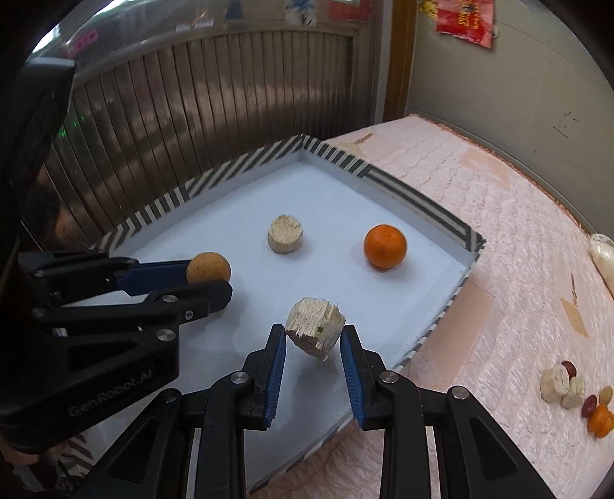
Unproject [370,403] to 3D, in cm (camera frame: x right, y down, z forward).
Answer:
(2.0, 4.3, 6.7)

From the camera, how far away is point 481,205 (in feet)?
0.767

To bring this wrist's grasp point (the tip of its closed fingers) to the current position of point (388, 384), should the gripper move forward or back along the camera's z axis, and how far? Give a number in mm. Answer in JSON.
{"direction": "back", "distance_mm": 57}

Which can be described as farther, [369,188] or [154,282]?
[369,188]

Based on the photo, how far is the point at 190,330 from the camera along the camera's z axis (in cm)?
14.5

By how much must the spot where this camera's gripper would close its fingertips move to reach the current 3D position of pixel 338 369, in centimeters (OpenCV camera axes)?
(1.7, 2.1, 0.2)

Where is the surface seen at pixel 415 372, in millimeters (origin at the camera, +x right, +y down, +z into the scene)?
(68, 63, 129)

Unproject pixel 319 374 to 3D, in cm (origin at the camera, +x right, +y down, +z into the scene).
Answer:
(0.6, 6.0, 13.0)

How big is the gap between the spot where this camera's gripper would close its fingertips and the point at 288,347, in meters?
0.020

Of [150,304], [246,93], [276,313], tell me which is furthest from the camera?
[246,93]

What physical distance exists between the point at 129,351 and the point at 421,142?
0.460 meters

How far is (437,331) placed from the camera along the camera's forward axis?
144 mm

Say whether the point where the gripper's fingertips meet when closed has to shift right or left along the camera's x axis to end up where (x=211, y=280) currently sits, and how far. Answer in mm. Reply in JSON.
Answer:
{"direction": "left", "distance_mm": 57}

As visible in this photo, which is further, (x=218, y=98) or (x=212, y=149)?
(x=212, y=149)

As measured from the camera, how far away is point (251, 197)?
0.739 feet

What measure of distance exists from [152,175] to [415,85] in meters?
0.722

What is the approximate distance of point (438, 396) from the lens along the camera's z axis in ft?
0.213

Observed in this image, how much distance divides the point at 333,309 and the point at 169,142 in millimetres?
345

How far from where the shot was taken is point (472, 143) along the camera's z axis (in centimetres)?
37.5

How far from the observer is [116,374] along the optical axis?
0.045 meters

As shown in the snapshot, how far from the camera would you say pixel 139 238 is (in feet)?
0.602

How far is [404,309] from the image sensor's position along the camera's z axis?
0.505ft

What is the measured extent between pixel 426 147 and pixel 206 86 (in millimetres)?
369

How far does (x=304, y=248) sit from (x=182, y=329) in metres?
0.111

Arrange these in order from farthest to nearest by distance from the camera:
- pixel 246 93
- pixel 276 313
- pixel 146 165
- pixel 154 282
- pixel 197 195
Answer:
pixel 246 93 > pixel 146 165 > pixel 197 195 > pixel 276 313 > pixel 154 282

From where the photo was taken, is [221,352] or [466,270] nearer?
[221,352]

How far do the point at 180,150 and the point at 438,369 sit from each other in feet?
1.361
